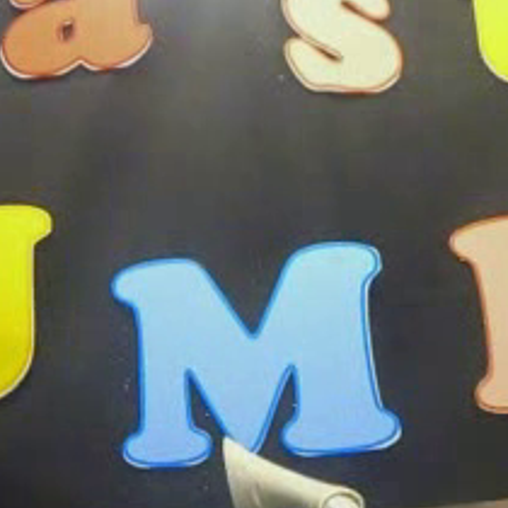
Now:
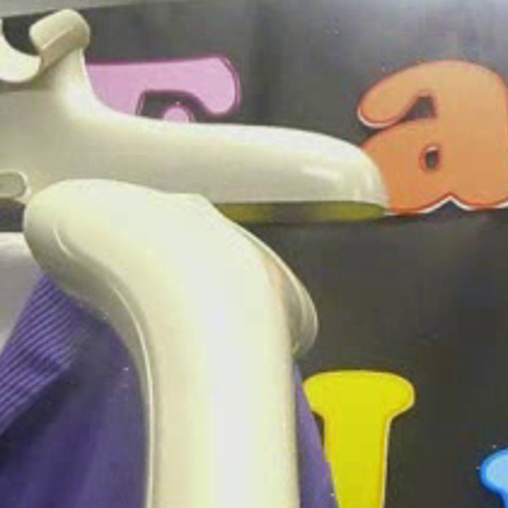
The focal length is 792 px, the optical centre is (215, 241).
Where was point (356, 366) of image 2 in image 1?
[5, 201]
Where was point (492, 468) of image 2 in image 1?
[121, 283]
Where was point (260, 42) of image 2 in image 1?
out of view
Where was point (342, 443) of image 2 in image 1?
out of view
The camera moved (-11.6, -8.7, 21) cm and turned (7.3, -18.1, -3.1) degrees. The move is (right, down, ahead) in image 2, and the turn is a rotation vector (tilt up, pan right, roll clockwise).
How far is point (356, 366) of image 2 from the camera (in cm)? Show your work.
Match in image 1: (5, 201)
Lens distortion: too large to triangulate
Depth ≈ 89.1 cm
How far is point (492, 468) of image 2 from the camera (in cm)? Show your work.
Match in image 1: (121, 283)
Lens distortion: too large to triangulate
Depth ≈ 80.0 cm
